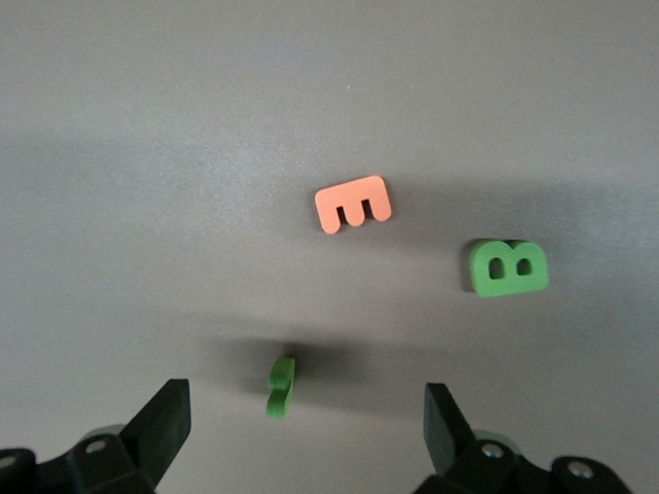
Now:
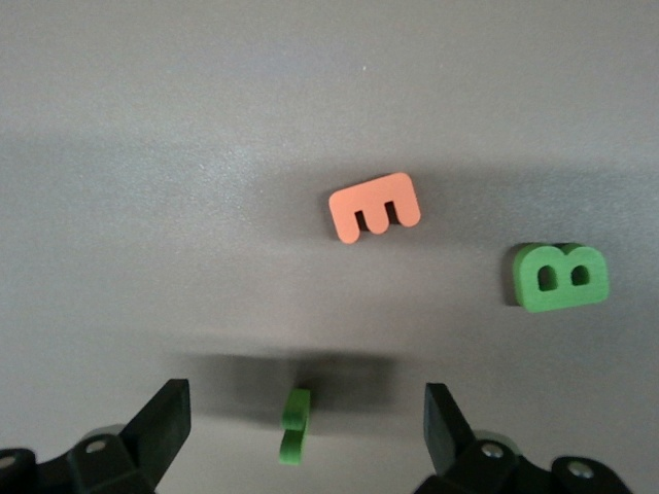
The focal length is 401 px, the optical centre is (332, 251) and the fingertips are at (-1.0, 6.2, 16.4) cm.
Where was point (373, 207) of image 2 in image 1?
[352, 204]
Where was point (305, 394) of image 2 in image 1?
[290, 361]
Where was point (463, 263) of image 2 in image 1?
[428, 254]
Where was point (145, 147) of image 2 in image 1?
[162, 147]
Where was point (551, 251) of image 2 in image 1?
[500, 246]
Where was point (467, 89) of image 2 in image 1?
[435, 107]
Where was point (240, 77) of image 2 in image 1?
[244, 91]
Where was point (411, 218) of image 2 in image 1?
[383, 214]
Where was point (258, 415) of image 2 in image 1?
[249, 379]
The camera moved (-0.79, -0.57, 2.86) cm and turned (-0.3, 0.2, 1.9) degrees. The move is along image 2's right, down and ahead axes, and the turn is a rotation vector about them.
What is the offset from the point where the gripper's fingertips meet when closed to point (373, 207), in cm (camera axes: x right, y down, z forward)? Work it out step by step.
In image 1: (352, 204)
Lens distortion: small
Without the rotation = (352, 204) rotated by (0.3, -0.2, -1.9) degrees = (349, 201)
Parallax in x = 349 - 373 = -24 px
Pixels from centre = 349 - 332 = 17 px
Depth = (focal length * move right - pixels from centre * move ahead) / parallax = (401 * (-0.79) - 17 * 2.86) / (-24) = (-316.79 - 48.62) / (-24) = -365.41 / (-24) = 15.2 cm
Right of the camera = (x - centre x) * depth / focal length = (373 - 332) * 15.2 / 401 = 1.6 cm
Down from the camera = (y - centre y) * depth / focal length = (207 - 251) * 15.2 / 401 = -1.7 cm
From the fingertips = (right, down, depth) - fingertips = (1.6, -1.7, 15.2) - (-1.0, 6.2, 16.4) = (2.6, -7.9, -1.2) cm
Would the fingertips close on that exact spot? no
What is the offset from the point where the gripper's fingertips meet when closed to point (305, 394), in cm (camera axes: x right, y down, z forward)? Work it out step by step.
In image 1: (290, 361)
Lens distortion: small
Without the rotation = (290, 361) rotated by (0.3, -0.2, -1.9) degrees = (292, 360)
Parallax in y = 360 - 394 = -34 px
Pixels from centre = 360 - 251 = 109 px
Depth = (focal length * move down - pixels from centre * move ahead) / parallax = (401 * (-0.57) - 109 * 2.86) / (-34) = (-228.57 - 311.74) / (-34) = -540.31 / (-34) = 15.9 cm
Right of the camera = (x - centre x) * depth / focal length = (305 - 332) * 15.9 / 401 = -1.1 cm
Down from the camera = (y - centre y) * depth / focal length = (394 - 251) * 15.9 / 401 = 5.7 cm
From the fingertips = (right, down, depth) - fingertips = (-1.1, 5.7, 15.9) - (-1.0, 6.2, 16.4) = (-0.1, -0.5, -0.5) cm
Would the fingertips close on that exact spot? yes
